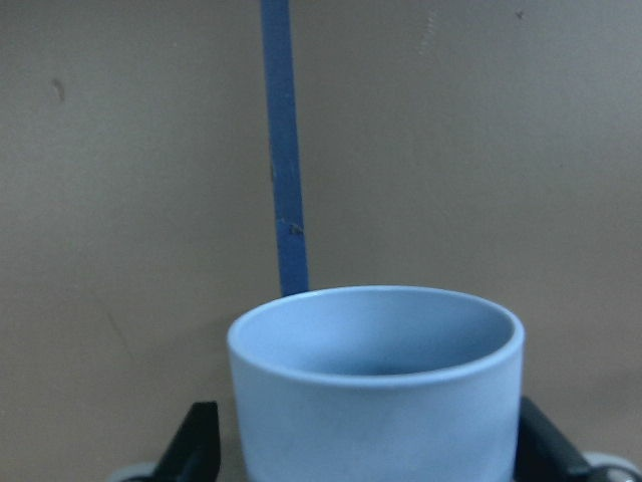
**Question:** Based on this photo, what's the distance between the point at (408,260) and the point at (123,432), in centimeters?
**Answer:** 11.7 centimeters

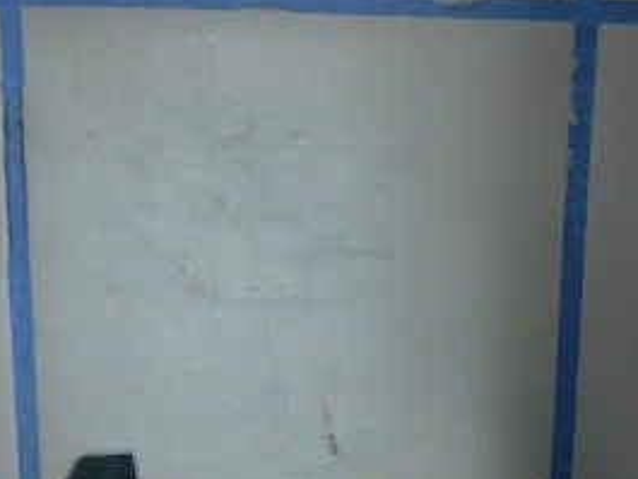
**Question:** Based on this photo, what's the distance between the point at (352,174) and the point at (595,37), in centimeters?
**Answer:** 11.5 centimeters

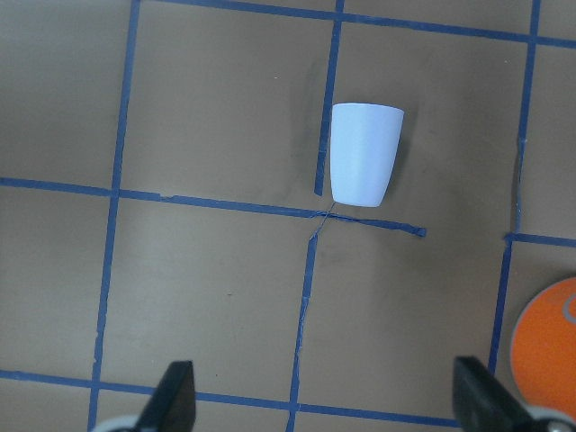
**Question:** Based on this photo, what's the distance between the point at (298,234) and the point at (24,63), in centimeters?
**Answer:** 38.9 centimeters

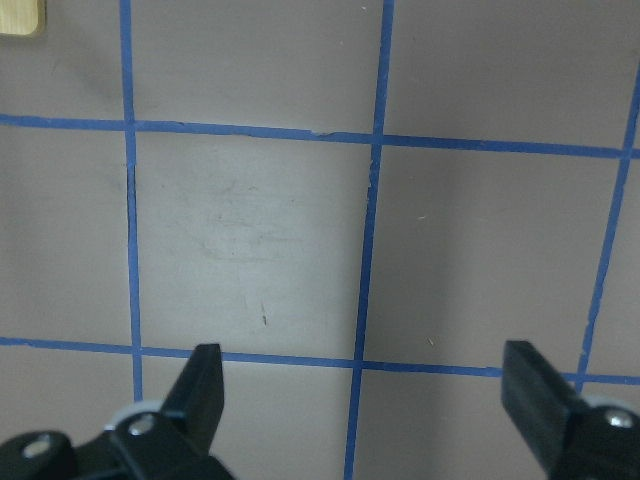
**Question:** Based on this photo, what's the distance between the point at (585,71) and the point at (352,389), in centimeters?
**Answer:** 38.8 centimeters

